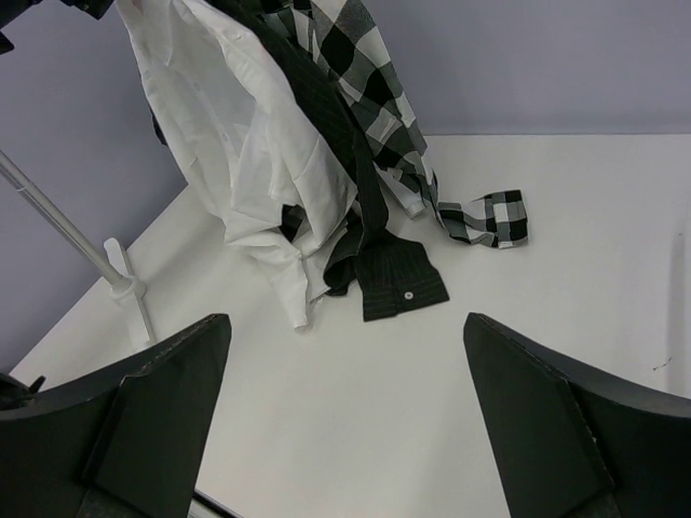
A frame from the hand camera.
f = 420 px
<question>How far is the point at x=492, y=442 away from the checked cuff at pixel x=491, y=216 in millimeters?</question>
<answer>543 millimetres</answer>
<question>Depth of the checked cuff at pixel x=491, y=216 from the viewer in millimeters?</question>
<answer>623 millimetres</answer>
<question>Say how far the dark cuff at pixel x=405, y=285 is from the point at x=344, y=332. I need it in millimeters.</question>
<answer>106 millimetres</answer>
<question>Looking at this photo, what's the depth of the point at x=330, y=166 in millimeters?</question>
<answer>546 millimetres</answer>
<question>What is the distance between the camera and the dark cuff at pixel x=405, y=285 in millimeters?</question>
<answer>589 millimetres</answer>
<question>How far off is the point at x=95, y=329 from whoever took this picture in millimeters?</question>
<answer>750 millimetres</answer>
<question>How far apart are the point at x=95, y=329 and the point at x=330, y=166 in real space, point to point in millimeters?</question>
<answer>535 millimetres</answer>
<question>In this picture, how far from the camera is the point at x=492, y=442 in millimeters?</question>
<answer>122 millimetres</answer>
